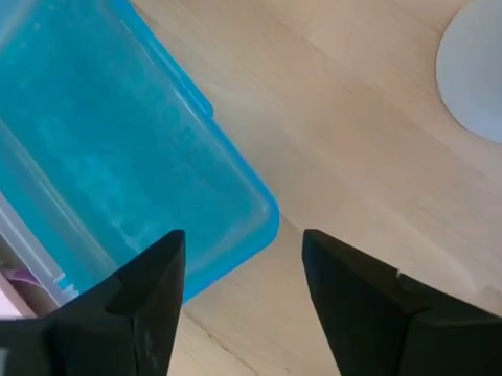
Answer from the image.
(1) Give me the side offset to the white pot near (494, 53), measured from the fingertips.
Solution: right 11.0 centimeters
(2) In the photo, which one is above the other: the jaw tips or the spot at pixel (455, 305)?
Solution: the jaw tips
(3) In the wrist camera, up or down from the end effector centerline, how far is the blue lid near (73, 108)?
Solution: up 2.8 centimeters
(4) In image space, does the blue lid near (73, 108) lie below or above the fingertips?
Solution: above
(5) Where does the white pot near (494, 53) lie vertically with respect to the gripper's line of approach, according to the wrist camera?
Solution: up 6.0 centimeters
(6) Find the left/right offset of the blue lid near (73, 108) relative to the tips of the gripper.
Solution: left 10.3 centimeters
